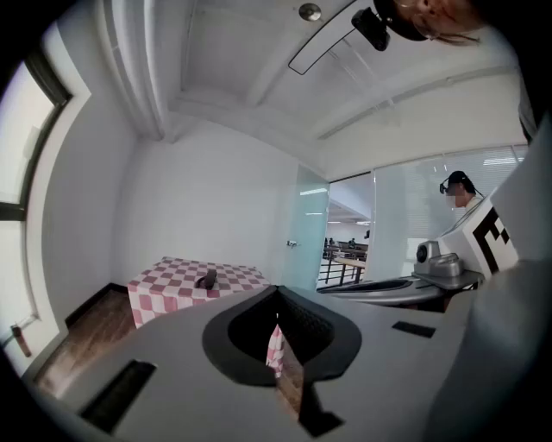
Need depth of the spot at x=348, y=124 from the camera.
Roughly 2087 mm.

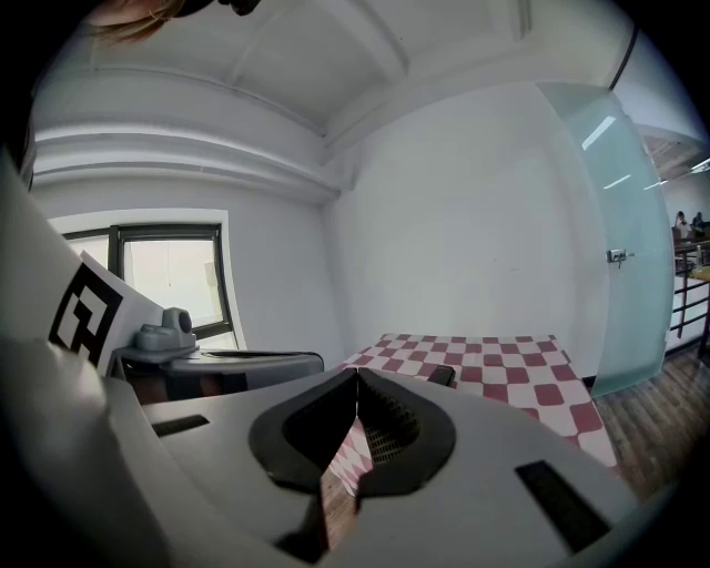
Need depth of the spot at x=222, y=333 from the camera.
Roughly 1154 mm.

